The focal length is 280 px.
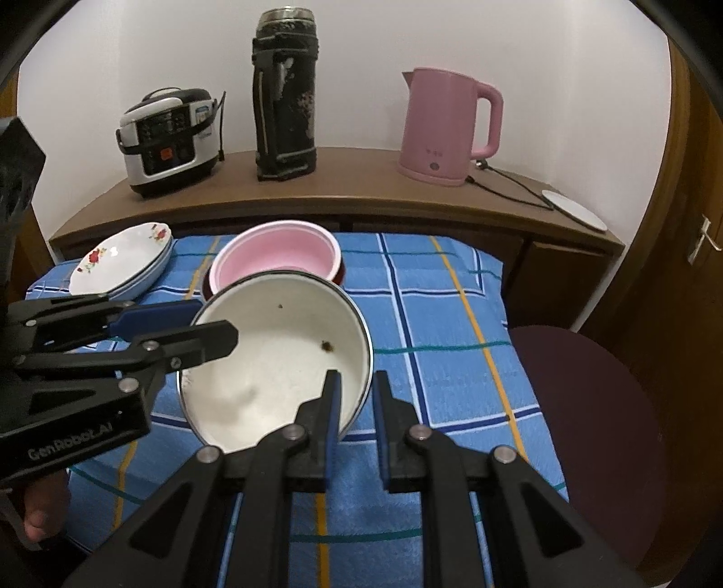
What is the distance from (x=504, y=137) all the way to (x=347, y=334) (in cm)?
85.3

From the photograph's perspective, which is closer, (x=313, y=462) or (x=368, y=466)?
(x=313, y=462)

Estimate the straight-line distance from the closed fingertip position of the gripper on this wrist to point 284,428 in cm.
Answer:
5.4

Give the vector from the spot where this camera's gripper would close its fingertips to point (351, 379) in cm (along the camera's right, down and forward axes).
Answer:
(-0.2, 0.1, 1.9)

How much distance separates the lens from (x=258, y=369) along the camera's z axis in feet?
0.557

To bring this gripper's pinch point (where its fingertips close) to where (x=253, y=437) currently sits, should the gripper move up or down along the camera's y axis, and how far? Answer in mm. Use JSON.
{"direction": "down", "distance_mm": 38}

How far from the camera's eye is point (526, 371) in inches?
15.77

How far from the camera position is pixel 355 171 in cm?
49.1

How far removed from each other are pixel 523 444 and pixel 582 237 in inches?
20.30

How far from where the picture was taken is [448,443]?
74 millimetres

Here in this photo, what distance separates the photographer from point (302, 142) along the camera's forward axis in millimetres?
414

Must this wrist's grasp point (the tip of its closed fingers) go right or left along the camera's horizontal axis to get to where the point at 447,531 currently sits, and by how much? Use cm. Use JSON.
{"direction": "right", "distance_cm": 1.9}

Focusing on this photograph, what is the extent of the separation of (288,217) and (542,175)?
862mm

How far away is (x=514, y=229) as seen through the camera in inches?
16.93

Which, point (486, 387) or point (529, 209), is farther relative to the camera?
point (529, 209)

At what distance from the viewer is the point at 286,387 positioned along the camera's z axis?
167 mm

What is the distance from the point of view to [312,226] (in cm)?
25.8

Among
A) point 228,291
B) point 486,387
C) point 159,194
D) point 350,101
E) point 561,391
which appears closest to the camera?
point 228,291

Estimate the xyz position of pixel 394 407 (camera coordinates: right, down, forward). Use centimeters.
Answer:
(1.5, 3.6, 9.6)

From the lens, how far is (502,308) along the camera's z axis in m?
0.354

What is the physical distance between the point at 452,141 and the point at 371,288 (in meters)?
0.342

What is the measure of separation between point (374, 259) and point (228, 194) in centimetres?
26.7

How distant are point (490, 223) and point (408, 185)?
159 millimetres

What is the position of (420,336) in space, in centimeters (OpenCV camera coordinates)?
(6.5, 2.6, 26.1)

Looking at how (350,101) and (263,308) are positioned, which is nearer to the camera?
(263,308)

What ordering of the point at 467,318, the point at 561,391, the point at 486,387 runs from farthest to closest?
the point at 561,391, the point at 467,318, the point at 486,387

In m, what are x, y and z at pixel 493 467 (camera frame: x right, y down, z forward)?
(0.040, 0.045, 0.062)
